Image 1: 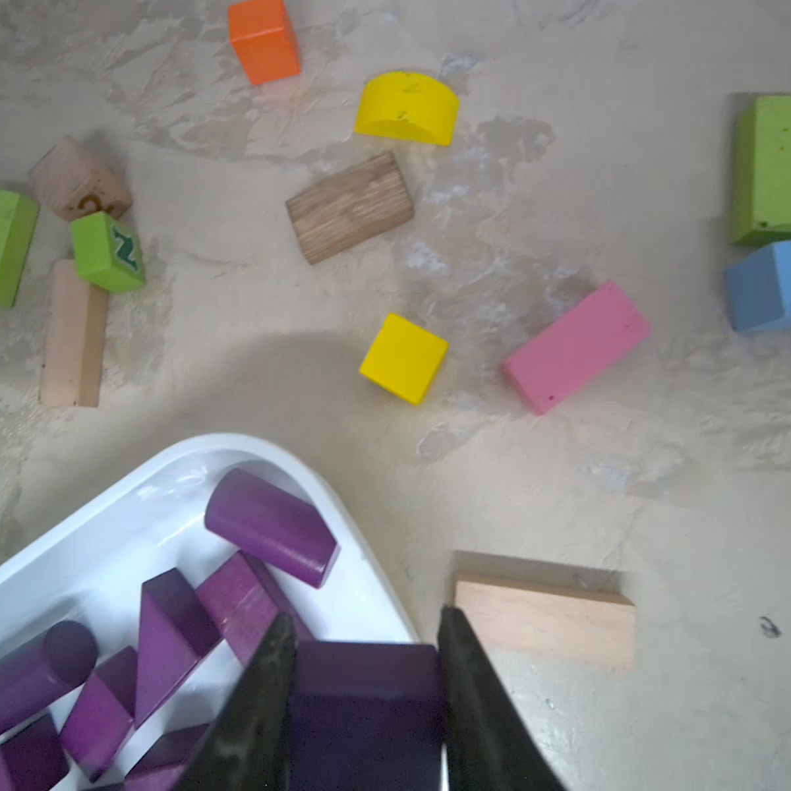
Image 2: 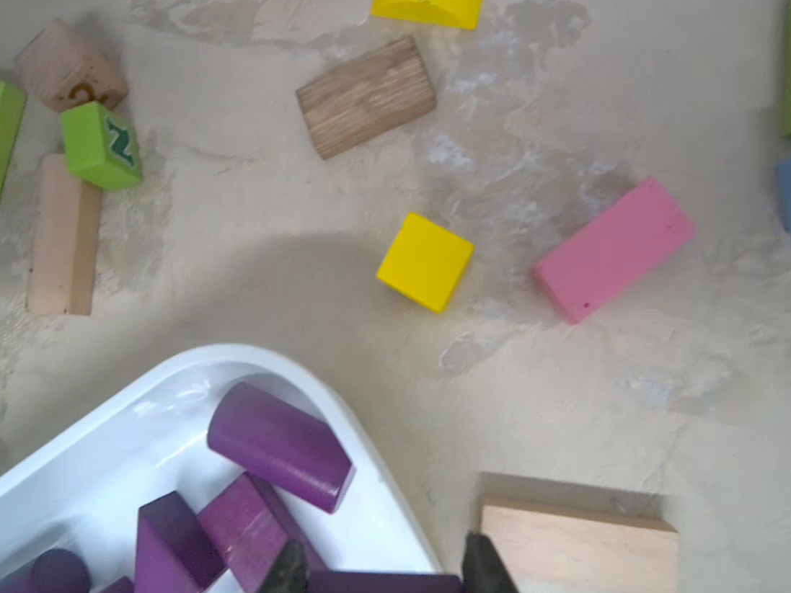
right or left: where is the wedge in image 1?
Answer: Left
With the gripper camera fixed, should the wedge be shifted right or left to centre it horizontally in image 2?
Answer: Right
